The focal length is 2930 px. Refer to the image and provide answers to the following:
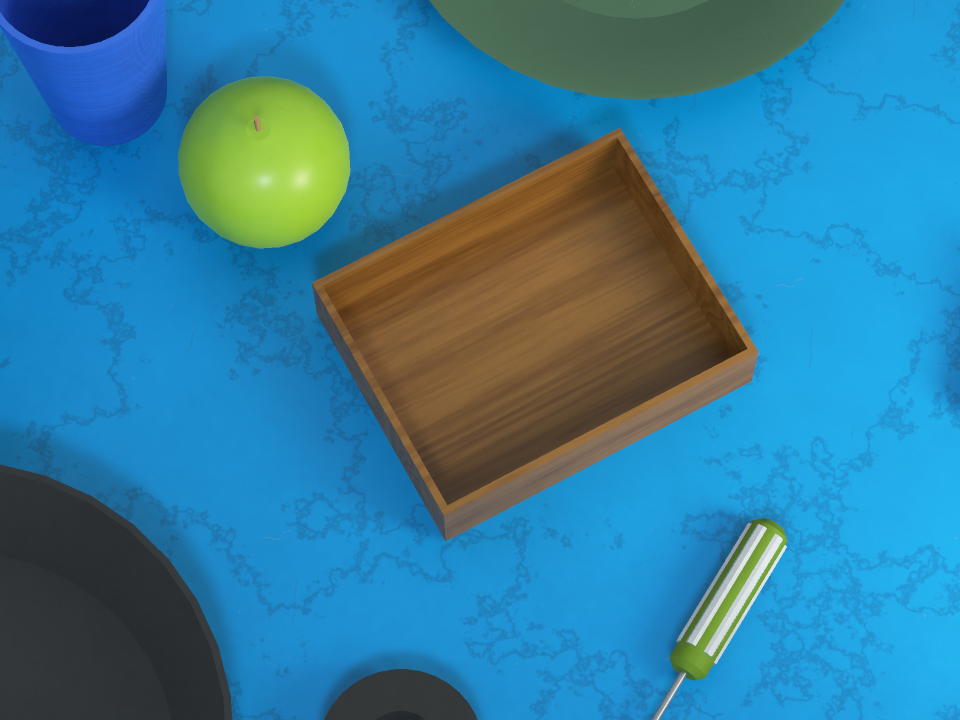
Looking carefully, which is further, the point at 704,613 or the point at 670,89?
the point at 670,89

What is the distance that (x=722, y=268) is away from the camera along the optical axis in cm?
126.9

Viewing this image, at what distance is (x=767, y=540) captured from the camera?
1.208 meters

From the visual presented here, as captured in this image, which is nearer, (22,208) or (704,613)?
(704,613)

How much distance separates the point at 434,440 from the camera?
123.9 centimetres

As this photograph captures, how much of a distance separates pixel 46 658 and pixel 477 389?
213mm

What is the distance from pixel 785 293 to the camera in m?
1.265

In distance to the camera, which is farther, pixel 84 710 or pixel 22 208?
pixel 22 208

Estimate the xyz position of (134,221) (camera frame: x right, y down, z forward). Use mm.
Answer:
(-151, -60, 1278)

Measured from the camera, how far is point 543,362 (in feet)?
4.104

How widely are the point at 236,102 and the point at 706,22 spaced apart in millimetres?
220

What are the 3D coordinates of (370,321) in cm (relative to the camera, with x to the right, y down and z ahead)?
(-4.7, -1.7, 125.8)

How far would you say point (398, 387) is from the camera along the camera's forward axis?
1.247 m

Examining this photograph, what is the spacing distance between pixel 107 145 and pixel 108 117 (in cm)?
3.5

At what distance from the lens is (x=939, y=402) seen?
1.247 m

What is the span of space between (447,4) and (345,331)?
0.548 ft

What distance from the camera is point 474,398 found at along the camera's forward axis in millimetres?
1246
